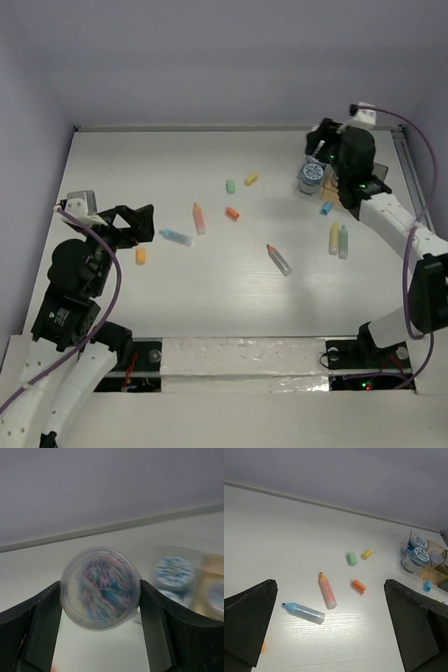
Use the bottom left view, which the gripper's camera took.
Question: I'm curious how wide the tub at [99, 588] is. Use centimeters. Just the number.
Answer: 6

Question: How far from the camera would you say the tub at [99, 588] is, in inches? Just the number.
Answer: 5

